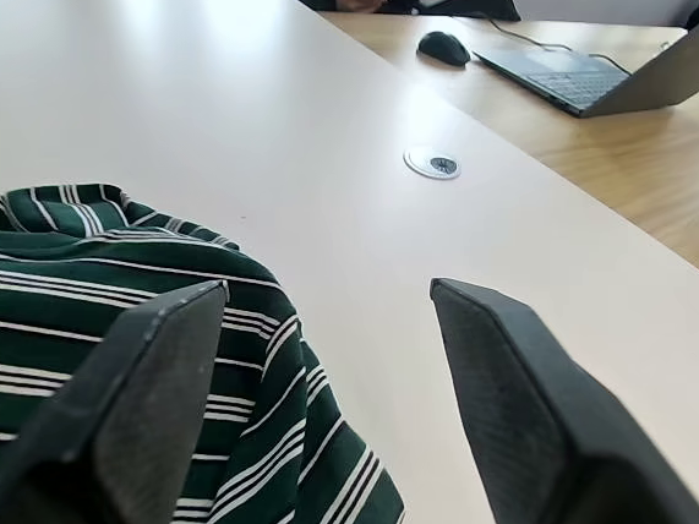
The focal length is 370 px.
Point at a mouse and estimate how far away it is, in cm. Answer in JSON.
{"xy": [442, 49], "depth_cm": 61.1}
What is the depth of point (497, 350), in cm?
6.7
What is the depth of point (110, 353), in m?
0.064
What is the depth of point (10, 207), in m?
0.213
